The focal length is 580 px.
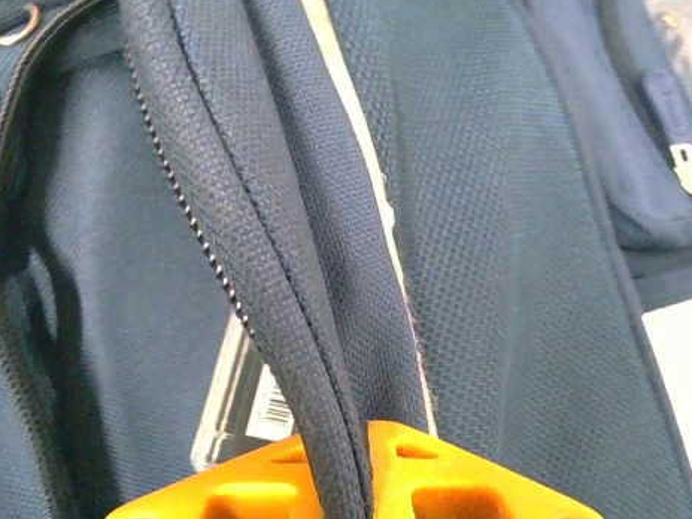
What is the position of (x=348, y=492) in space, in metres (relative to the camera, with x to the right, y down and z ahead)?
(0.000, 0.026, 0.065)

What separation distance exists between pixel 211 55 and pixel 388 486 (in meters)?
0.056

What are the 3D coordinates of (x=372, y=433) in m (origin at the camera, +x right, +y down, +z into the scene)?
(0.004, 0.026, 0.087)

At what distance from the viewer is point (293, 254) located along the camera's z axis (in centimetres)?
6.6

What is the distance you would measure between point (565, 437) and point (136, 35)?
0.369 ft

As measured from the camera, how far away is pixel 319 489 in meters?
0.066

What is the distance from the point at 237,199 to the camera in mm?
64

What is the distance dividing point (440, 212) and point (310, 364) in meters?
0.062

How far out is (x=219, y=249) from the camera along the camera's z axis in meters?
0.064

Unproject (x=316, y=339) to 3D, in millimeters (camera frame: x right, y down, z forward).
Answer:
(-3, 9, 66)

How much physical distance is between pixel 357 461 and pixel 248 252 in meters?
0.026

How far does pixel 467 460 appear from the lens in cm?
7.8

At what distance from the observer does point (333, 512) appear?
0.064 m

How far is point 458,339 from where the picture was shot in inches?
4.53

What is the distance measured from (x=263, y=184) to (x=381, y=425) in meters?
0.044

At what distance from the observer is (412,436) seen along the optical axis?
8.5cm

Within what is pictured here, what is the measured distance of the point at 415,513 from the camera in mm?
72
